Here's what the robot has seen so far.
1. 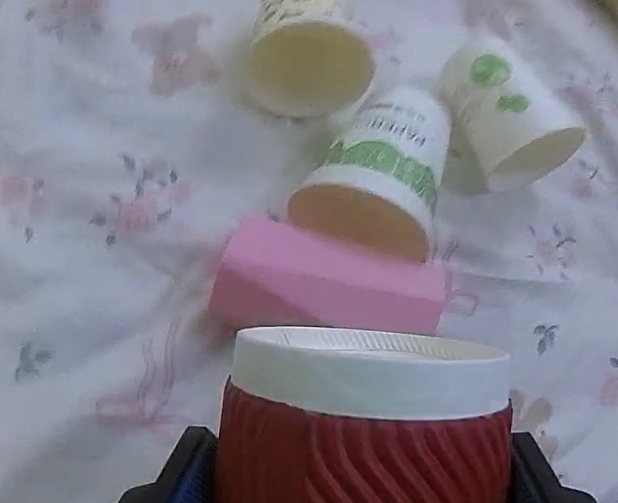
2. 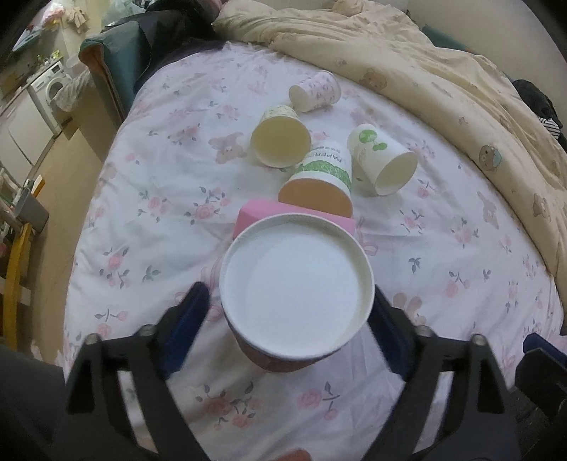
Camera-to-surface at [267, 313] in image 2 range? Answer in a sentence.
The depth at the surface at [267, 313] in image 2 is 7.2 cm.
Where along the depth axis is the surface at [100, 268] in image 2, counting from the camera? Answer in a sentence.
Seen from the camera, the surface at [100, 268] in image 2 lies at a depth of 17.9 cm.
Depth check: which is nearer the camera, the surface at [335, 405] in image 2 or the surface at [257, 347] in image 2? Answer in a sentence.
Of the surface at [335, 405] in image 2 and the surface at [257, 347] in image 2, the one in front from the camera's view is the surface at [257, 347] in image 2.
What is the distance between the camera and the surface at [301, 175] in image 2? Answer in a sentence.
By my estimate, the surface at [301, 175] in image 2 is 18.6 cm from the camera.
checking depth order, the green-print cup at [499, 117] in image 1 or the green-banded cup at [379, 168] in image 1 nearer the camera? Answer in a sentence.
From the camera's viewpoint, the closer of the green-print cup at [499, 117] in image 1 and the green-banded cup at [379, 168] in image 1 is the green-banded cup.
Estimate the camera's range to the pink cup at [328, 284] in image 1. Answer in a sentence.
The pink cup at [328, 284] in image 1 lies at roughly 21.9 cm from the camera.
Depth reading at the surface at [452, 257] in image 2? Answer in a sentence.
The z-distance from the camera to the surface at [452, 257] in image 2 is 21.5 cm.
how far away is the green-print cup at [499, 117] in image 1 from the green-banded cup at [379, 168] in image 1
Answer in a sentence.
The distance of the green-banded cup at [379, 168] in image 1 from the green-print cup at [499, 117] in image 1 is about 9.6 cm.
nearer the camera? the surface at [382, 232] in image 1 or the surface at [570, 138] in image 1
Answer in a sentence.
Between the surface at [382, 232] in image 1 and the surface at [570, 138] in image 1, the one closer to the camera is the surface at [382, 232] in image 1.
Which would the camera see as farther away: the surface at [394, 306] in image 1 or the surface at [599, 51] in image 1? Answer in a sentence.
Of the surface at [394, 306] in image 1 and the surface at [599, 51] in image 1, the more distant from the viewpoint is the surface at [599, 51] in image 1.
